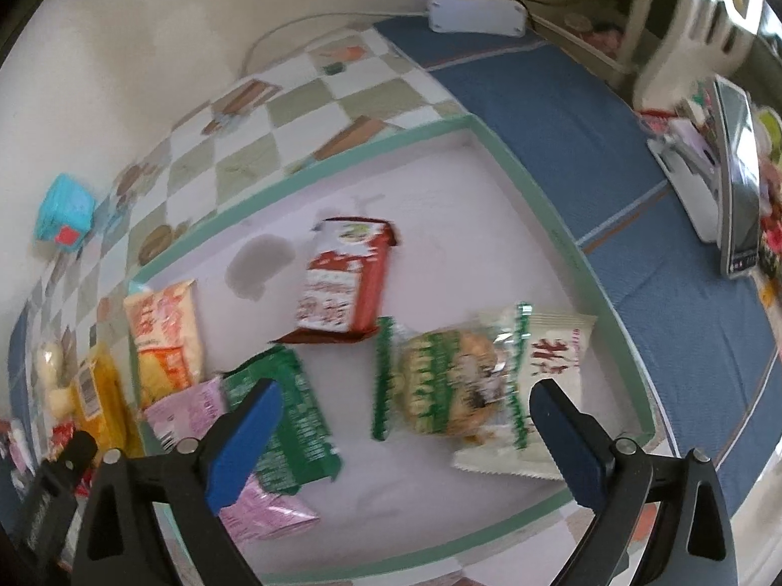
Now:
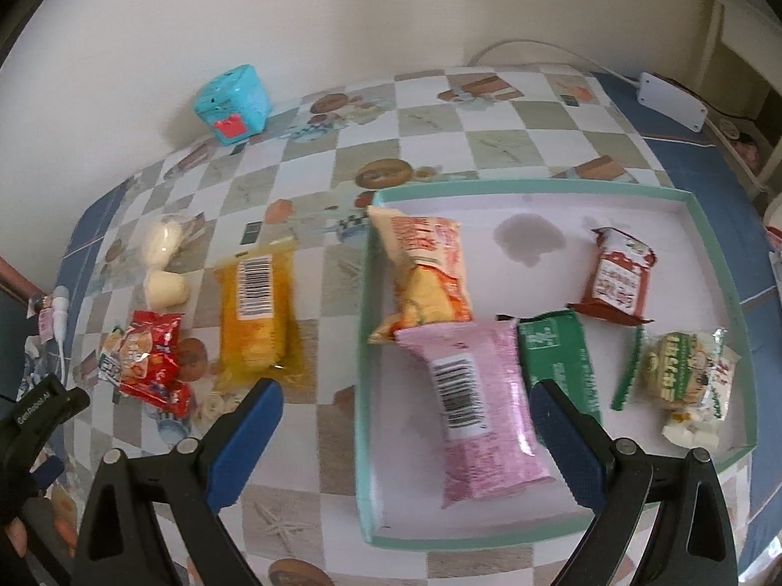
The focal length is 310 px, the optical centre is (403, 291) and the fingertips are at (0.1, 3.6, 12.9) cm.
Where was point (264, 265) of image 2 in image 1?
[88, 373]
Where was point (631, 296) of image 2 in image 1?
[345, 305]
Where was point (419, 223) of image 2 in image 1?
[146, 304]
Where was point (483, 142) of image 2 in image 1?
[228, 169]
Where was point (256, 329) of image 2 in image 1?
[97, 425]
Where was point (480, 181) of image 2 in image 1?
[206, 225]
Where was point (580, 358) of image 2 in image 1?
[286, 403]
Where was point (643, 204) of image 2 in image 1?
[404, 157]
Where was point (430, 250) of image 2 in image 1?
[148, 332]
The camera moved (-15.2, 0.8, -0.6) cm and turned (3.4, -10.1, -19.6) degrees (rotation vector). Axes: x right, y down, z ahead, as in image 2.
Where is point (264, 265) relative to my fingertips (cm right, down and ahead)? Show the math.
In image 1: (88, 373)
Lens distortion: too large to triangulate
Depth ≈ 20.1 cm
Right of the camera ≈ -9.7 cm
Down from the camera ≈ -1.8 cm
From the fingertips = (right, down, depth) - fingertips = (-9.7, -1.8, 20.1) - (0.1, 3.6, 12.9) = (-9.8, -5.4, 7.2) cm
Would the fingertips close on that exact spot? no
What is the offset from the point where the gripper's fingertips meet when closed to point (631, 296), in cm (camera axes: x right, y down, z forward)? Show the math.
In image 1: (345, 305)
Lens distortion: too large to triangulate
Depth ≈ 16.0 cm
Right of the camera ≈ 14.7 cm
Down from the camera ≈ 0.3 cm
From the fingertips = (right, down, depth) - fingertips = (14.7, 0.3, 16.0) - (0.1, 3.6, 12.9) = (14.6, -3.3, 3.1) cm
Would the fingertips close on that exact spot? no
